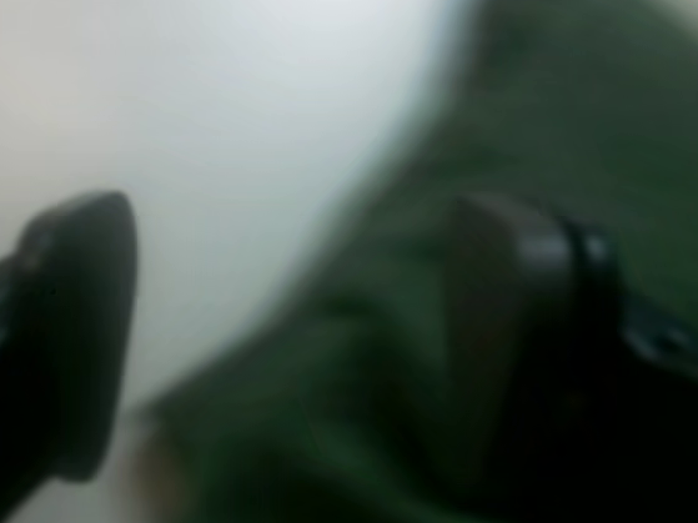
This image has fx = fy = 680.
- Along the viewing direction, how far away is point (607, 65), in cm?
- 23.5 centimetres
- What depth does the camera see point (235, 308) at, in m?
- 0.205 metres
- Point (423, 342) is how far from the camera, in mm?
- 188 millimetres
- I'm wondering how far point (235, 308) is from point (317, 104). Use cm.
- 7.5 centimetres
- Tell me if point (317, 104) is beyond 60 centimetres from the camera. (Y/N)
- N
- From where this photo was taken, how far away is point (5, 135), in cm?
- 20.5 centimetres
